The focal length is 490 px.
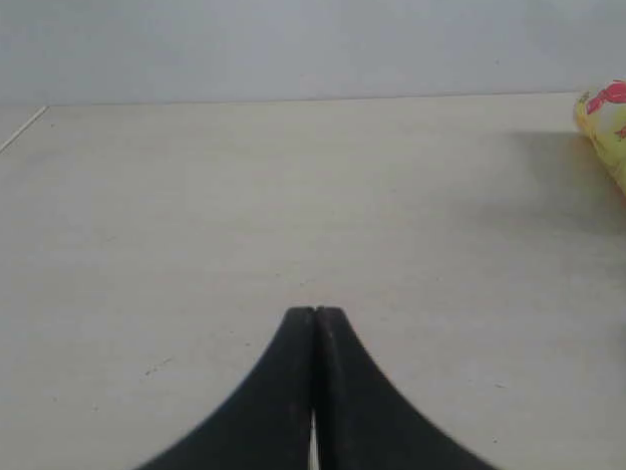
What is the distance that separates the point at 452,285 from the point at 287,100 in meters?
0.382

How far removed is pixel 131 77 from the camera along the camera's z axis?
643 mm

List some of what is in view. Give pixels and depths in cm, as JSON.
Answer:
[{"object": "yellow bottle", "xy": [612, 130], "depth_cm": 47.0}]

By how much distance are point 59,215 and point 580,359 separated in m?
0.452

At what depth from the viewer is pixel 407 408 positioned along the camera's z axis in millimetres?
78

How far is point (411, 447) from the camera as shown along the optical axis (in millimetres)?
66

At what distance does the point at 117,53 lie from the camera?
62.0 centimetres

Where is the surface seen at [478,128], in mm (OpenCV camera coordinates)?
(193, -125, 576)

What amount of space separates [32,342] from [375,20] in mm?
484

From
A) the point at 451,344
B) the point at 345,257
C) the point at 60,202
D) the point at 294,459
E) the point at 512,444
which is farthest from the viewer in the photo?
the point at 60,202

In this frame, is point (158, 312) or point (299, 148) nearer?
point (158, 312)

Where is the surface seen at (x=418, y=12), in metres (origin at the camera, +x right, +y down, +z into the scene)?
(0.124, -0.261, 0.573)

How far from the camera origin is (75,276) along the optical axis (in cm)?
40.7

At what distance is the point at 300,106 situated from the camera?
0.648 m

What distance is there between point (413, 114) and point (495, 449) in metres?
0.428

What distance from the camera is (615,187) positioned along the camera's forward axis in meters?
0.469

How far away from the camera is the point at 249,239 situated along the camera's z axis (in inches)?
17.07

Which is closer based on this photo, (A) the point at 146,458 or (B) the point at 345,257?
(A) the point at 146,458
